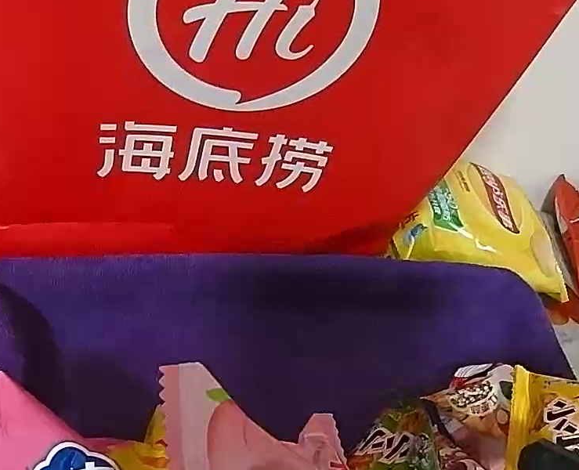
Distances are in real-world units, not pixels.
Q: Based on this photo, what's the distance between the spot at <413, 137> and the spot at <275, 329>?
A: 0.115 meters
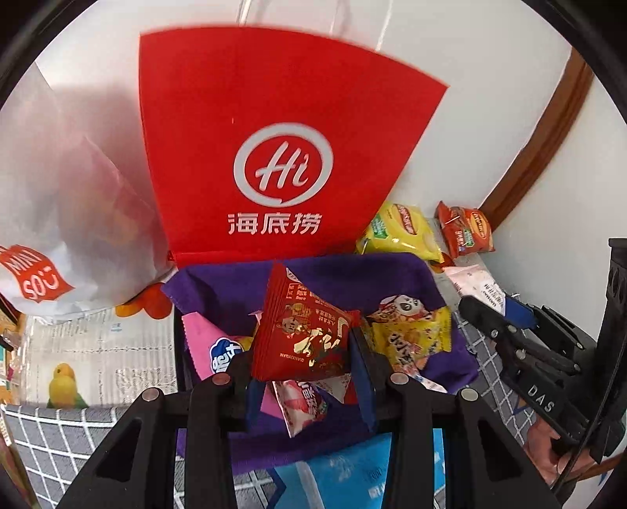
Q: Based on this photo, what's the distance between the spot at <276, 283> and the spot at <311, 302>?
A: 0.018 meters
